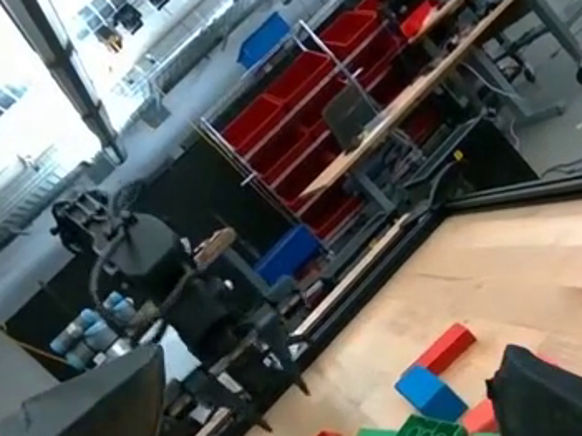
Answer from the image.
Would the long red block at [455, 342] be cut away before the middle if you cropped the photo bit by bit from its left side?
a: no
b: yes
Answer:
a
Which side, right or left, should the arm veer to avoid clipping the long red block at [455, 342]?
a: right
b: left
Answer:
b
